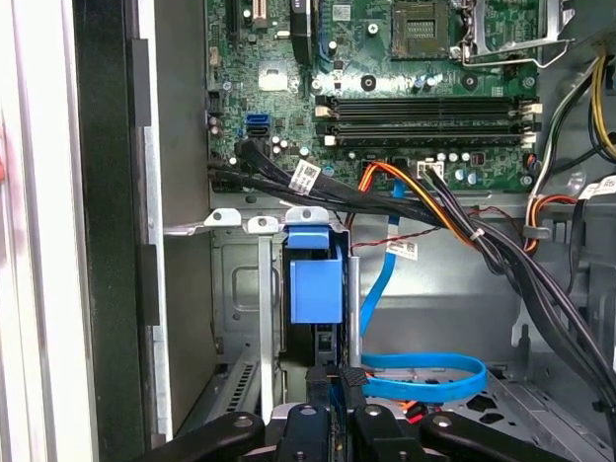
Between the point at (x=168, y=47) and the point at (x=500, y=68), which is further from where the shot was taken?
The point at (x=500, y=68)
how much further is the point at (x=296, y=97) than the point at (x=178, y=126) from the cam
70 mm
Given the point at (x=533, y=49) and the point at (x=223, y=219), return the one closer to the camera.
The point at (x=223, y=219)
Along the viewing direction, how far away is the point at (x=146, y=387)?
151 mm
